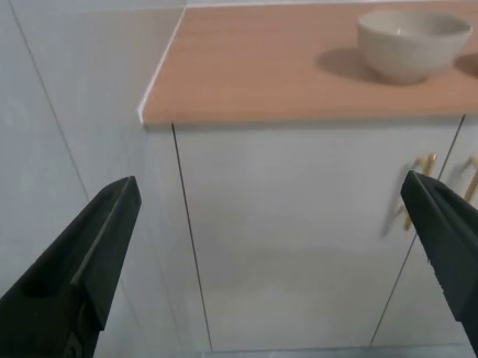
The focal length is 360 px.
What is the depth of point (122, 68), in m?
0.34
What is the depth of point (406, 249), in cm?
64.8
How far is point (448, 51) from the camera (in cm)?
41.8
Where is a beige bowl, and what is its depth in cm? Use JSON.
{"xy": [412, 42], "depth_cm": 41.6}
